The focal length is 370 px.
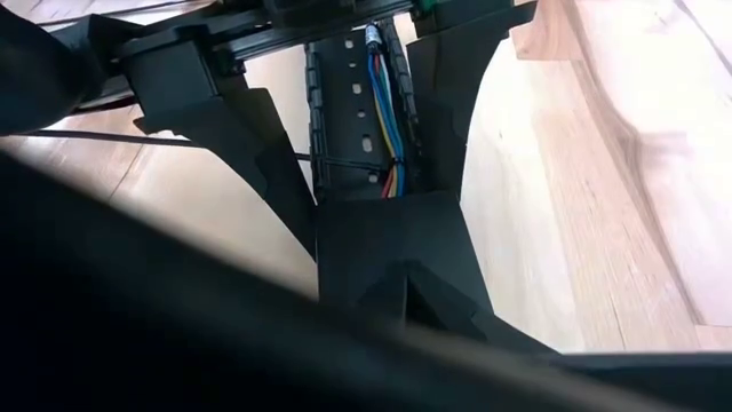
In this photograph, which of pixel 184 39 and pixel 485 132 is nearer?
pixel 184 39

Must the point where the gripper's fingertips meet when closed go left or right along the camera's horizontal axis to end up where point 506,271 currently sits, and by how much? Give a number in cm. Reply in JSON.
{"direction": "right", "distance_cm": 5.6}

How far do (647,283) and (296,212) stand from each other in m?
0.162

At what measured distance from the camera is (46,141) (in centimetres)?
24.7

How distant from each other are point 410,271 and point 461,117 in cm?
7.0

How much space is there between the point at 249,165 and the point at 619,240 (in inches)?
6.97

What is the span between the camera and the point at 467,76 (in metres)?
0.129

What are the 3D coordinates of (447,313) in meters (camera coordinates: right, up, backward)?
(0.015, -0.020, -0.071)

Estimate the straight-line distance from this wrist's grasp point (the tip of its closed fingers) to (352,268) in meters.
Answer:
0.028

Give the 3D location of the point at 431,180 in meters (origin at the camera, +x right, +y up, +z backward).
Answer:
(0.027, 0.011, -0.156)

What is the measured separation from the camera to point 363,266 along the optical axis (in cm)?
13.2

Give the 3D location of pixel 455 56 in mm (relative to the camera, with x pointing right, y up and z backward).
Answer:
(29, 51, -124)

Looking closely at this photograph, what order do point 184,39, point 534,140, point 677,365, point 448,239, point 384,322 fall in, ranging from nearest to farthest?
point 677,365 → point 384,322 → point 184,39 → point 448,239 → point 534,140

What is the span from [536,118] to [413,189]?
4.97 inches

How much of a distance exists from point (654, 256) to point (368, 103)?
0.154 metres

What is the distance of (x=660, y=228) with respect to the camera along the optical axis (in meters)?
0.184

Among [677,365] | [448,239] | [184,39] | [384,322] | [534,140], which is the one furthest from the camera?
[534,140]

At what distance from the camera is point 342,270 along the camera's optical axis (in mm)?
131

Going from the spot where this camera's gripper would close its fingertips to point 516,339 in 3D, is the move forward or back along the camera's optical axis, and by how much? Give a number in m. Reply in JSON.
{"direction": "back", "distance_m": 0.048}

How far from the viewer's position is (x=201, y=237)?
0.192 metres

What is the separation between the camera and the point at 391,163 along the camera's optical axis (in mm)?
157

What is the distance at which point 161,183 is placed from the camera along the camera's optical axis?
21.6 cm

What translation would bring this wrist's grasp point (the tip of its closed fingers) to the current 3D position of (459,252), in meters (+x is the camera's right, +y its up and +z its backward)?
(0.023, 0.002, -0.025)

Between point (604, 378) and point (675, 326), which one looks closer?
point (604, 378)

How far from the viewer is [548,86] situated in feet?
0.815

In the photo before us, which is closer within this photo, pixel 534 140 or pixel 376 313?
pixel 376 313

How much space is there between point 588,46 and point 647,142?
95 mm
